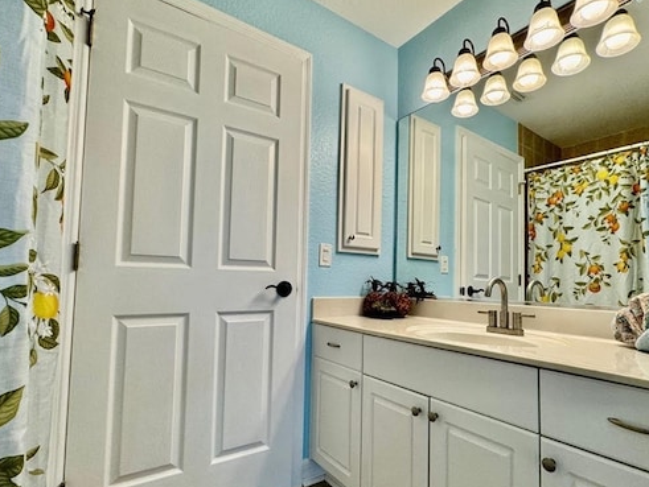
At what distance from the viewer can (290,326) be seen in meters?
1.59

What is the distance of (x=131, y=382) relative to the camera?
126cm

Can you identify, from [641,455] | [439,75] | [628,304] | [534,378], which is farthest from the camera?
[439,75]

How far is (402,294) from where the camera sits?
1.75m

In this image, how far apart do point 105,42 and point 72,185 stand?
534 millimetres

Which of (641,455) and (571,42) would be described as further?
(571,42)

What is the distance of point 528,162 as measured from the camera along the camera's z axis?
1441mm

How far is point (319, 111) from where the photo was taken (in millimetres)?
1813

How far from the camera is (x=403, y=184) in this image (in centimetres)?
202

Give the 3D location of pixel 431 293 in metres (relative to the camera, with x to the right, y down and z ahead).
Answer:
(0.61, 0.29, 1.81)

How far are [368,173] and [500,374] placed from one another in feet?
4.37

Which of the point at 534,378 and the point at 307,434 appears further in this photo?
the point at 307,434

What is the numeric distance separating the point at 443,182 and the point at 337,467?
149 cm

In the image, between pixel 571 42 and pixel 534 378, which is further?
pixel 571 42

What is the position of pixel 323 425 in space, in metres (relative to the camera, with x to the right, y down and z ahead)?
(0.00, 0.84, 1.50)

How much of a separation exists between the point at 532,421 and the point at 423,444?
38 cm

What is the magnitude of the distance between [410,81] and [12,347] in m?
2.15

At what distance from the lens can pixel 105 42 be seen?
1331mm

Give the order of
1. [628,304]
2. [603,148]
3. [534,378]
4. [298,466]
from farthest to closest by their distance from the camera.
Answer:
[298,466]
[603,148]
[628,304]
[534,378]

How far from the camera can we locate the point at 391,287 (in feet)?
6.09

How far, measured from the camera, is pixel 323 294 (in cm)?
173

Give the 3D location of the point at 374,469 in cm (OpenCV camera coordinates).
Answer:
(19, 84, 119)

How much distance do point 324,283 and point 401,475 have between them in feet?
2.99
